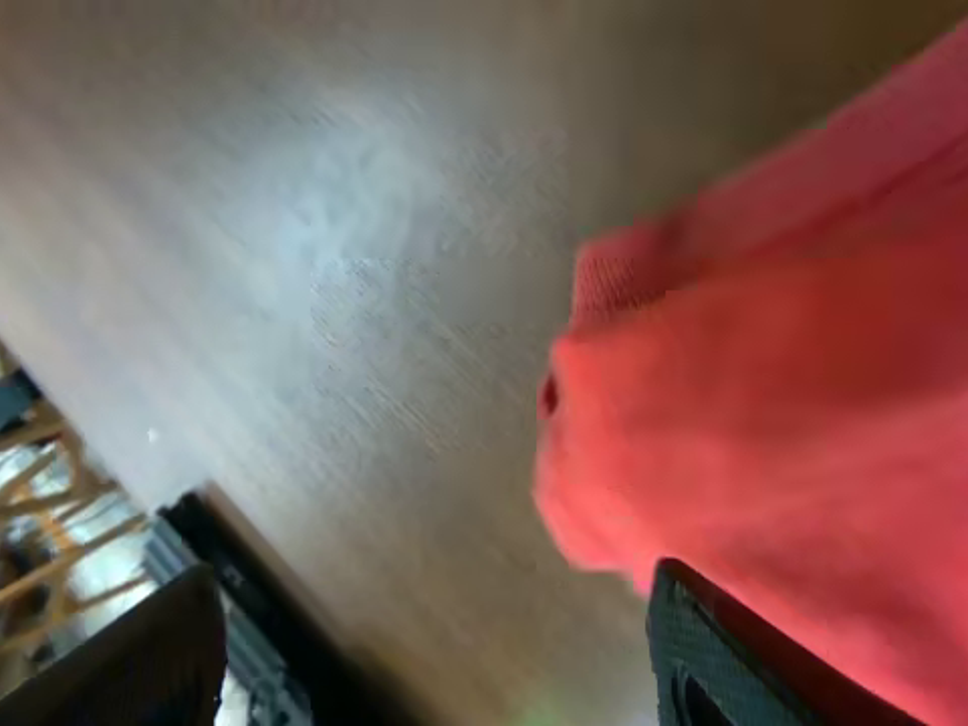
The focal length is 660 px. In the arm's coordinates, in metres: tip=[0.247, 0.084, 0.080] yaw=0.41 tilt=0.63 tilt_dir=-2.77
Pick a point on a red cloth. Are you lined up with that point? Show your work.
Red cloth: at (813, 392)
Spot straight below the gripper: (652, 381)
Error right in the picture ≈ 0.034 m
Error up in the picture ≈ 0.010 m
Picture right, in the arm's axes = (cos(yaw), sin(yaw)) = (cos(0.41), sin(0.41)) = (0.917, 0.399)
Picture up, in the arm's axes = (-sin(yaw), cos(yaw)) = (-0.399, 0.917)
Move = error right × picture right + error up × picture up = 0.034 × (0.917, 0.399) + 0.010 × (-0.399, 0.917) = (0.027, 0.023) m
Target = tip + move = (0.247, 0.084) + (0.027, 0.023) = (0.274, 0.107) m
Length of the move = √(0.027² + 0.023²) = 0.035 m
Lined up (within 0.02 m)? 0.035 ≥ 0.02, so no
